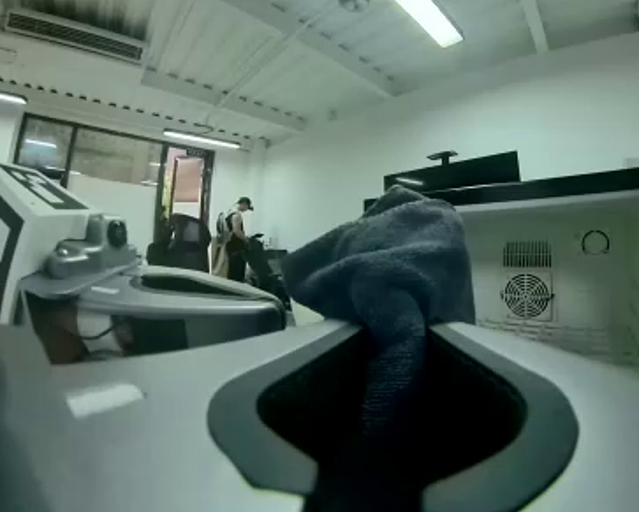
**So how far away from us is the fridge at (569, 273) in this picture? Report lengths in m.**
0.325 m.

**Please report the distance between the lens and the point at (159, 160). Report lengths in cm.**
422.2 cm.

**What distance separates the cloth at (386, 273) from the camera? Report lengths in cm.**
10.3 cm.

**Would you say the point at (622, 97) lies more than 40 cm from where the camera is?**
Yes.

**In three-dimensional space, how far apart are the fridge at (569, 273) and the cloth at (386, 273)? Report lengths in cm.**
44.1 cm.

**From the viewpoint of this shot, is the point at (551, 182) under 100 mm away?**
No.

